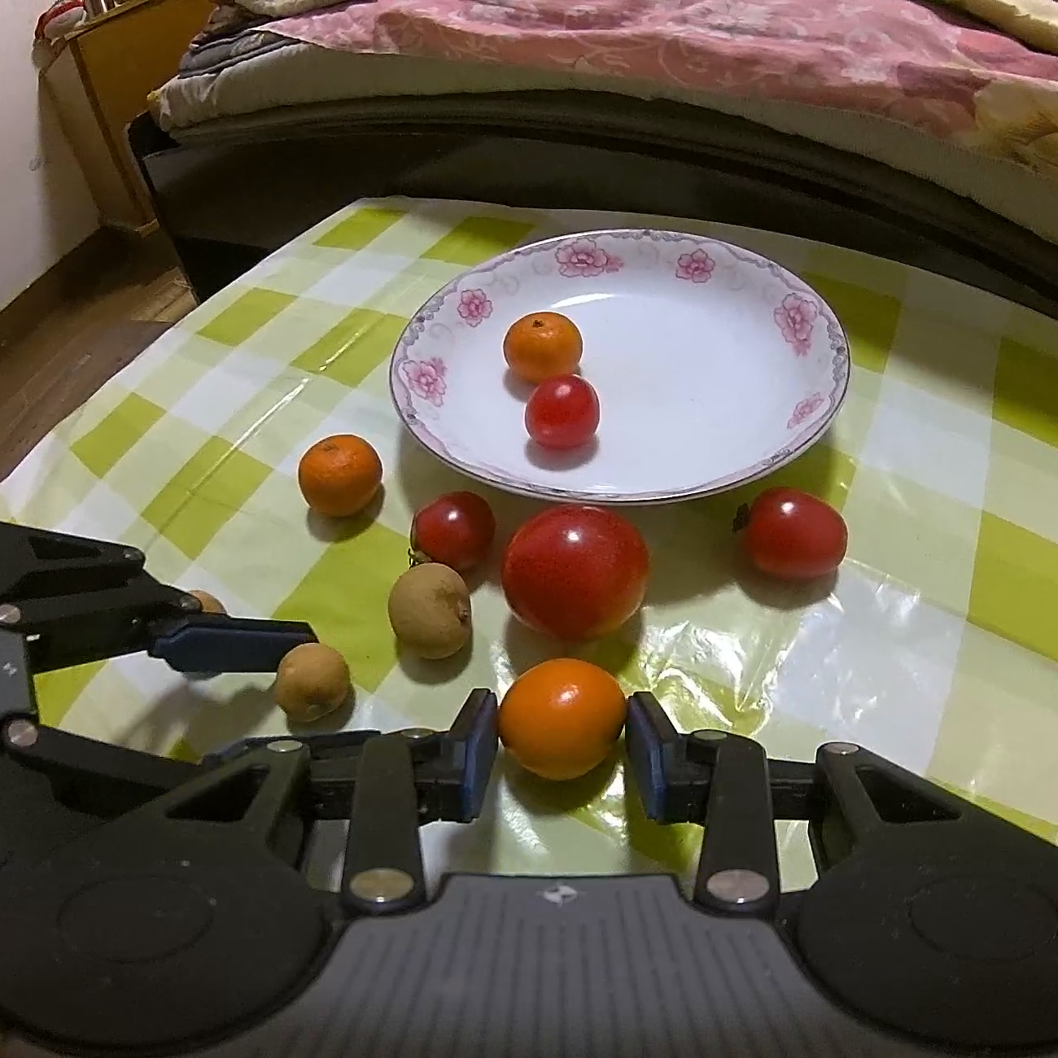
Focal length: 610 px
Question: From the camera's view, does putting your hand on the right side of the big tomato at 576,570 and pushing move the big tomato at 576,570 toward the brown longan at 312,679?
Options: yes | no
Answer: yes

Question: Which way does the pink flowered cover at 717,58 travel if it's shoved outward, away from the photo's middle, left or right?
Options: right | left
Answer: right

